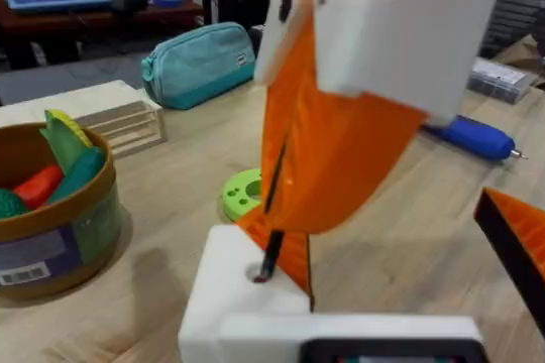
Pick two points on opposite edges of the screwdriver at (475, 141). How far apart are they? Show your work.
True size: about 4.6 cm
Opposite edges: (470, 152), (483, 124)
Size in pixels = sqrt((483 - 470)^2 + (152 - 124)^2) = 31 px
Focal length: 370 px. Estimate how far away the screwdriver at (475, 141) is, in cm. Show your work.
Depth = focal length * true size / size in pixels = 370 * 4.6 / 31 = 54.9 cm
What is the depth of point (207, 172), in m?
0.464
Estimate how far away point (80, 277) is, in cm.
31.2
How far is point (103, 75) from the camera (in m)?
1.313
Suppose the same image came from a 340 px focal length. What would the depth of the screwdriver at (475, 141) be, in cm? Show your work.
Depth = focal length * true size / size in pixels = 340 * 4.6 / 31 = 50.5 cm
